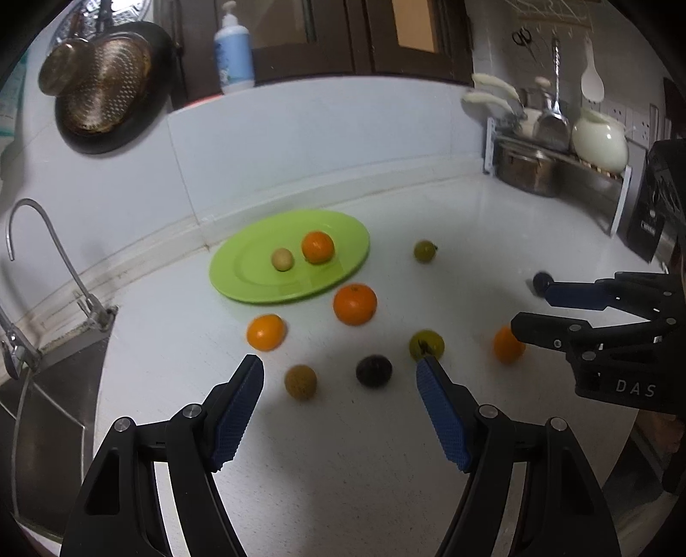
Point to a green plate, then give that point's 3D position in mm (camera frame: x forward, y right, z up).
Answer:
[347,232], at (363, 12, 82)

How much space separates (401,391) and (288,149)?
0.41m

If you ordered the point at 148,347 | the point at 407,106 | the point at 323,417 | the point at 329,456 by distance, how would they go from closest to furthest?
the point at 329,456, the point at 323,417, the point at 148,347, the point at 407,106

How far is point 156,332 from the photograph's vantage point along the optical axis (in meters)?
0.27

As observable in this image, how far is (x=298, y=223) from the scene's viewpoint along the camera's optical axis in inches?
16.08

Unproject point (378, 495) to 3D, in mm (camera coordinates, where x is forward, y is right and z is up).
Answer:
(131, 25, -133)

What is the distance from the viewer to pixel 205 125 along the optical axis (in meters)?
0.31

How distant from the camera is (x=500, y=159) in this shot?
0.53m

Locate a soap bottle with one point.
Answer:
(234, 52)

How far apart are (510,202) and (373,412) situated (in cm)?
51.2

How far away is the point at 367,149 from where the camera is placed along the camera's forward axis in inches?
18.19

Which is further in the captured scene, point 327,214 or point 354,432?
point 327,214

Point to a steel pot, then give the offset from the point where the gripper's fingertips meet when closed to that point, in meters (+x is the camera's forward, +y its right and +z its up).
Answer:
(525, 169), offset (0.331, 0.443, 0.321)

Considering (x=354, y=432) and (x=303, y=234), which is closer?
(x=354, y=432)

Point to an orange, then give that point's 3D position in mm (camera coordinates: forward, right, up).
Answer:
(508, 343), at (181, 139, -44)

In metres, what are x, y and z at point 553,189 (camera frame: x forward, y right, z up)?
(0.455, 0.529, 0.250)

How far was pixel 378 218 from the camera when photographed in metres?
0.42

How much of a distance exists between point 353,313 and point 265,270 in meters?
0.15

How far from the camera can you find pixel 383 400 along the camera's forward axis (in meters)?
0.19

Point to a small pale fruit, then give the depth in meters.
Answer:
(282, 259), 0.312 meters

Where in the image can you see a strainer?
(103,86)

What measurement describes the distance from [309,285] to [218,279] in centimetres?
12.2

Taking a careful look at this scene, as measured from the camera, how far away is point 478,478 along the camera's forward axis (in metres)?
0.04
